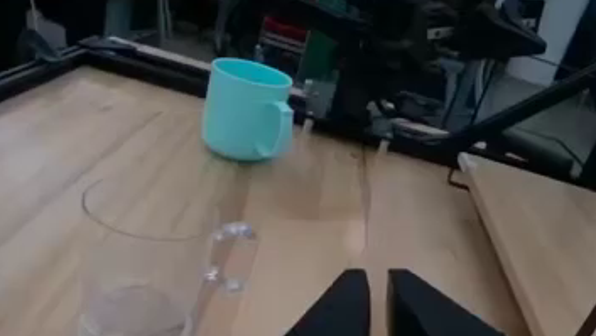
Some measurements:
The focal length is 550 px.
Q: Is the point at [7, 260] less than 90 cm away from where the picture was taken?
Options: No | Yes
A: Yes
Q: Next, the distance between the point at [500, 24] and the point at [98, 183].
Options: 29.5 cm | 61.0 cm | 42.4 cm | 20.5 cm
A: 42.4 cm
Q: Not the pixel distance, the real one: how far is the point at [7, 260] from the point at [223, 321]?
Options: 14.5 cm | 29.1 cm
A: 14.5 cm
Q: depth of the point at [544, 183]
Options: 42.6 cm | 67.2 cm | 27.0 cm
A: 67.2 cm
